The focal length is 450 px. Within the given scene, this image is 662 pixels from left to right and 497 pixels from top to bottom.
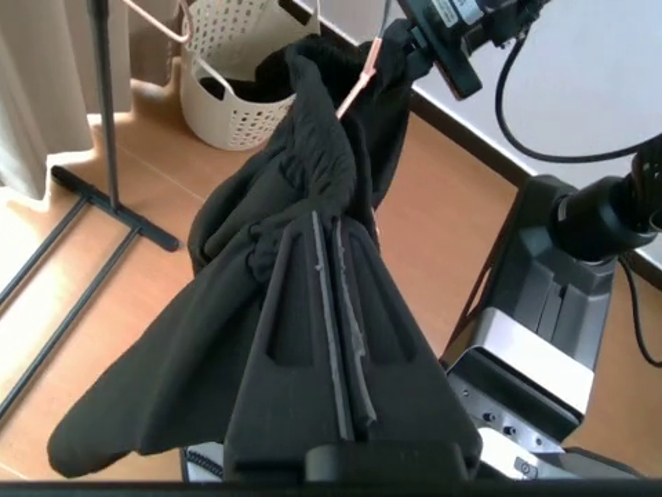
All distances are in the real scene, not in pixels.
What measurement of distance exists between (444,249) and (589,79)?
0.664 m

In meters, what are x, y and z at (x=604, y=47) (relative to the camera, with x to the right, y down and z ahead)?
(0.769, -0.567, 1.330)

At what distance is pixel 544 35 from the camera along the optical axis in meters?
1.380

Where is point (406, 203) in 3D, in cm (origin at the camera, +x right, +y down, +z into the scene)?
(25.8, -15.7, 159.6)

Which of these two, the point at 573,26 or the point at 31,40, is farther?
the point at 573,26

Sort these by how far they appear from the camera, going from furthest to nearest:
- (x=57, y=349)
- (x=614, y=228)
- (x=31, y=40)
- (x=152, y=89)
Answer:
(x=152, y=89) → (x=57, y=349) → (x=31, y=40) → (x=614, y=228)

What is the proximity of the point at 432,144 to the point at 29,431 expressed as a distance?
1553mm

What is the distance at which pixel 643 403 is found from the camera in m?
1.699

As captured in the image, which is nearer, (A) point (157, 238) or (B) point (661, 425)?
(A) point (157, 238)

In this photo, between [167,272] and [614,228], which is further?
[167,272]

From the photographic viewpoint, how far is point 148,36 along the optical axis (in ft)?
3.649

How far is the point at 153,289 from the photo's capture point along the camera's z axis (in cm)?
119.8

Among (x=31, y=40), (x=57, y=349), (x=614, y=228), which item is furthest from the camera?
(x=57, y=349)

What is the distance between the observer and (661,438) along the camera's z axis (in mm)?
1675

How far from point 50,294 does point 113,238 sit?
0.710ft

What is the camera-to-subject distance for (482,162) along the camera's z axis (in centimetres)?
178.6

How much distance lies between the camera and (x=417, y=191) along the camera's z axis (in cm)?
163.0

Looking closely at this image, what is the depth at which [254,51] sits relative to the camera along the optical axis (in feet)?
4.601

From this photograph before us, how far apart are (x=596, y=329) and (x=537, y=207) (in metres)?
0.155

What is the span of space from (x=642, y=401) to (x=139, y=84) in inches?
80.59

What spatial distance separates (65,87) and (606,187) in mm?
979

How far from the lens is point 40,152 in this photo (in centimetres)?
103.4

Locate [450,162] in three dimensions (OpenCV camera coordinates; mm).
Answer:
(444, -325, 1735)
